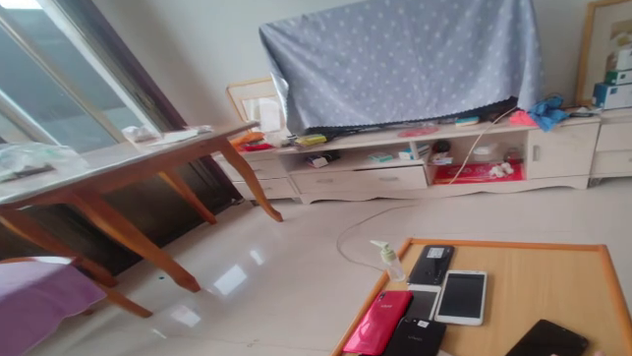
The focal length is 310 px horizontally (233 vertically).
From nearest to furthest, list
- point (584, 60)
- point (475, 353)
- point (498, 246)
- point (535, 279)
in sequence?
point (475, 353)
point (535, 279)
point (498, 246)
point (584, 60)

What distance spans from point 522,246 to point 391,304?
1.079 ft

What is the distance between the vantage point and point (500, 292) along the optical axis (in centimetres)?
44.8

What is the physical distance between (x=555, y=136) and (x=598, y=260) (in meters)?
1.281

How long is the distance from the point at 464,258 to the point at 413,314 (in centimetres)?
19.9

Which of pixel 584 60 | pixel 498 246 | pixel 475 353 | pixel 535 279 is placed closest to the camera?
pixel 475 353

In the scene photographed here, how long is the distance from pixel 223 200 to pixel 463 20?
7.912 ft

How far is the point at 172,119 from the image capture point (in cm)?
276.0

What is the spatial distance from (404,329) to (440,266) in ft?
0.637

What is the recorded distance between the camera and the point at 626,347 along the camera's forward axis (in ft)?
0.884

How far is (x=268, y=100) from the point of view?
5.264 m

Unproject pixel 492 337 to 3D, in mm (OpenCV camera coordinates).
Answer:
(251, 309, 367)

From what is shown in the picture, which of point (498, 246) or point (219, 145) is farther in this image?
point (219, 145)

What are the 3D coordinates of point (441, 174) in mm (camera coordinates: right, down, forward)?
(822, -55, 2000)

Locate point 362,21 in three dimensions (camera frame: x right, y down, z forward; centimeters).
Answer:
(26.0, -98.1, 175.1)

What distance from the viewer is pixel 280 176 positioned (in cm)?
245.0

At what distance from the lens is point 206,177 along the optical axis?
2946mm

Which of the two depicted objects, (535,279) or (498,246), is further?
(498,246)

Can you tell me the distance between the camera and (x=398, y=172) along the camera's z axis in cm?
186.8

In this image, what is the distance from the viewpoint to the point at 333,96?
78.97 inches

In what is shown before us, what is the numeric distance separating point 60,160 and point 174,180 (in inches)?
21.87

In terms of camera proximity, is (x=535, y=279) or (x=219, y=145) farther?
(x=219, y=145)

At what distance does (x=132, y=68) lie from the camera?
265.1 cm
